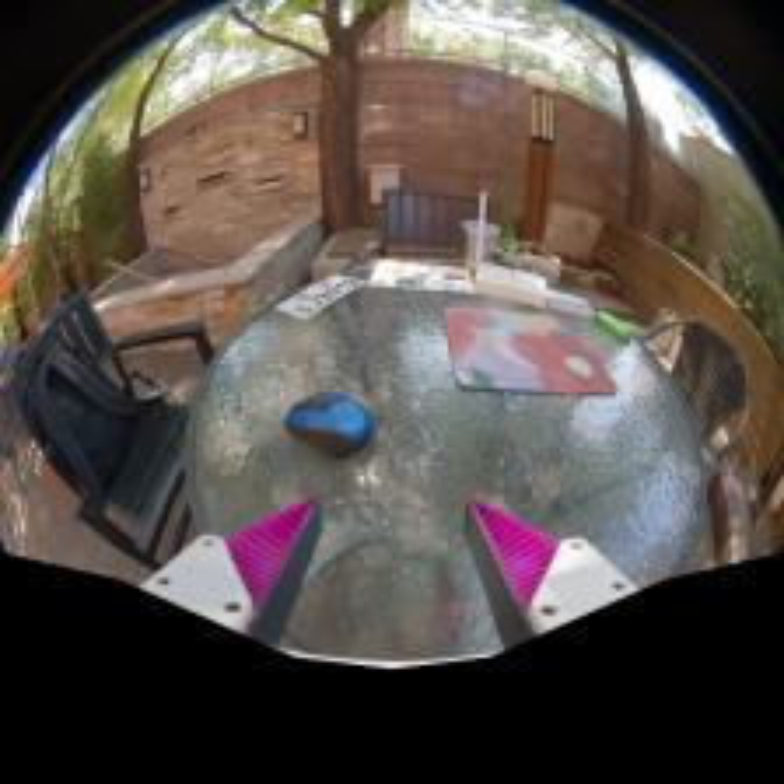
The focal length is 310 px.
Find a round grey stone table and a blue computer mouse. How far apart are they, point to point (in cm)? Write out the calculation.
Round grey stone table: at (421, 474), depth ≈ 27.4 cm
Blue computer mouse: at (330, 425), depth ≈ 28.2 cm
Offset across the image ≈ 9.6 cm
Depth offset = 28.2 - 27.4 = 0.8 cm
Distance = √(offset across the image² + depth offset²) = √(9.6² + 0.8²) = 9.6 cm
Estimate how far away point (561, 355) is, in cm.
41.5
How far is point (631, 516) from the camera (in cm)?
21.8
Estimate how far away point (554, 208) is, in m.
2.622
